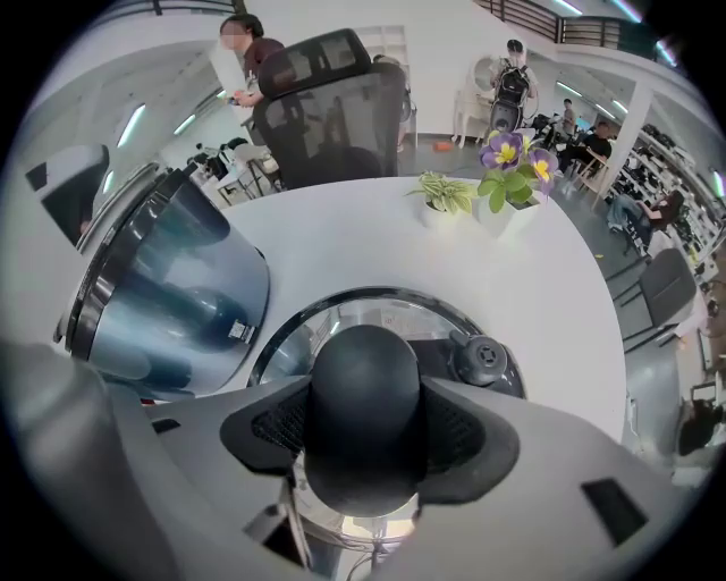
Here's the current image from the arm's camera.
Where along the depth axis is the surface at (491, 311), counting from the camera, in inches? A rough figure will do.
6

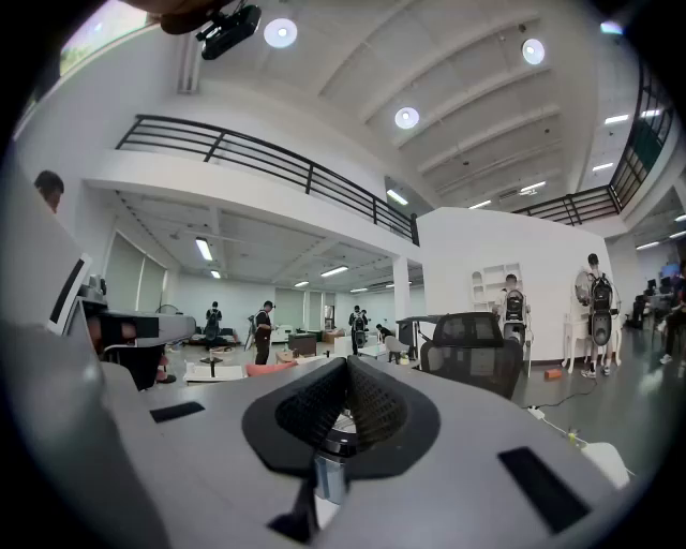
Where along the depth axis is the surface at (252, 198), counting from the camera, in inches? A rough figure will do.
68

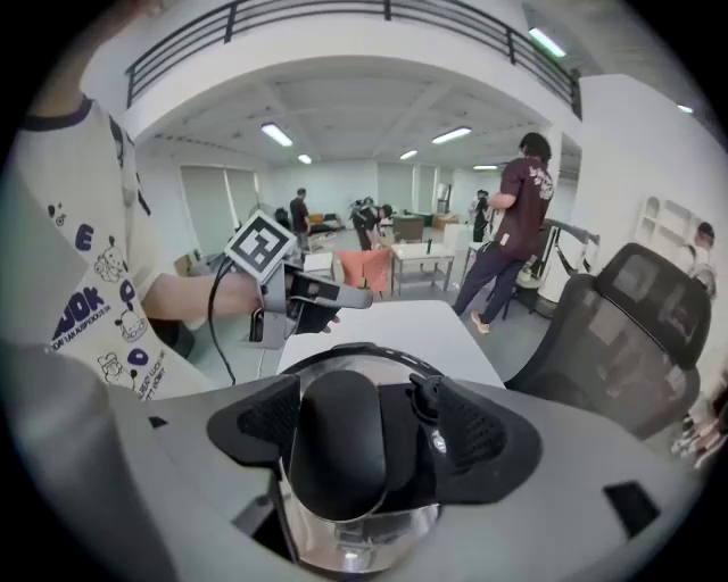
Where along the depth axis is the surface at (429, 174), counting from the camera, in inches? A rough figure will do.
197

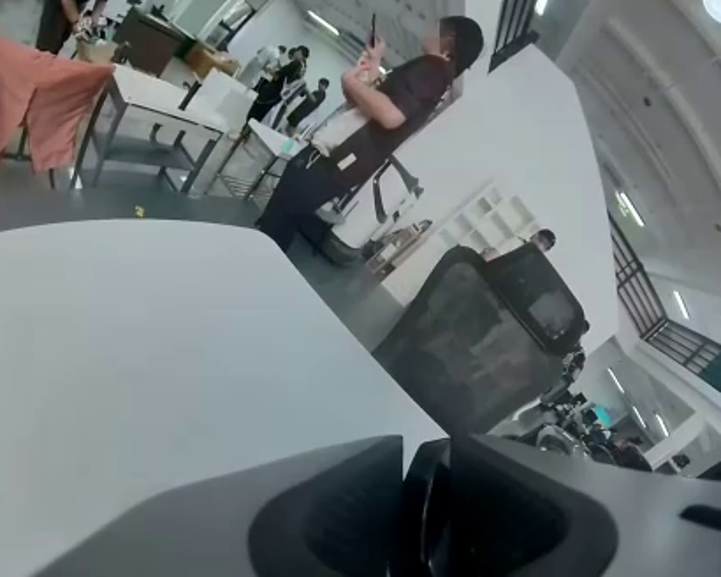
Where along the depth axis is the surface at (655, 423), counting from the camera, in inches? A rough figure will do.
106

